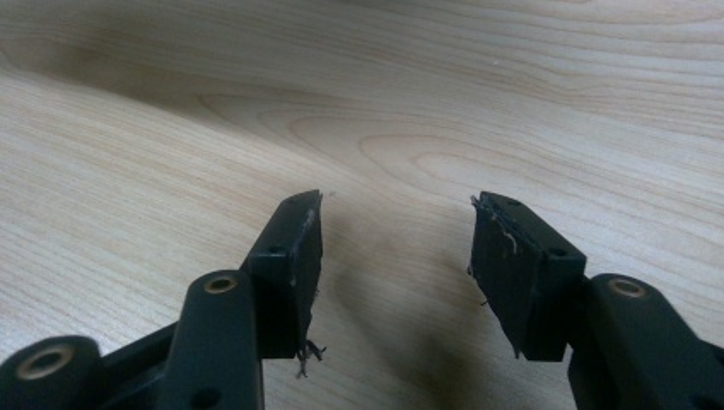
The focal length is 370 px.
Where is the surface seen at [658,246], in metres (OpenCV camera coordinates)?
(0.093, 0.013, 0.115)

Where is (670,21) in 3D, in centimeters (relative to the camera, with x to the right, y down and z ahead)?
(14.1, -8.4, 16.9)

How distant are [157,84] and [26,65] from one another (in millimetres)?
72

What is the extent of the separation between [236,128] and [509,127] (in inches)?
4.28

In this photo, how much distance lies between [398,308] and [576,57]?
136mm

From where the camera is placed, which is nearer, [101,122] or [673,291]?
[673,291]

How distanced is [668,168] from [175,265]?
17.3 centimetres

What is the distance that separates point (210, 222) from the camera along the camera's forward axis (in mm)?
129

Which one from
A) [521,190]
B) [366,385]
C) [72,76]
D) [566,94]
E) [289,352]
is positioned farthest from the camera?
[72,76]

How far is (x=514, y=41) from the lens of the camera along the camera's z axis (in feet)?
0.553

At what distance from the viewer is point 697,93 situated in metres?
0.146

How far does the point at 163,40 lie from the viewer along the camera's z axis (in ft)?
0.601

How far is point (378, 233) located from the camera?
0.124 meters

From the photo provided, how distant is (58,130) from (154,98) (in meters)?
0.041

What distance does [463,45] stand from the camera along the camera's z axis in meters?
0.169

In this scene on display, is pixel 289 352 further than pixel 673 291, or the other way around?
pixel 673 291

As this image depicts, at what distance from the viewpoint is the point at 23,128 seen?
157 mm

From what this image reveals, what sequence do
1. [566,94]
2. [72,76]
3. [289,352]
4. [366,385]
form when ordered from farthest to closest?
[72,76] → [566,94] → [366,385] → [289,352]

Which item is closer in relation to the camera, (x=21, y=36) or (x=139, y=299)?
(x=139, y=299)

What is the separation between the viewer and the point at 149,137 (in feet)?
0.497

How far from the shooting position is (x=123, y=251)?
126mm

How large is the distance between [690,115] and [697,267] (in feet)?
0.215

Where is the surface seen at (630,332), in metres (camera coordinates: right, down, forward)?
(0.041, 0.019, 0.055)
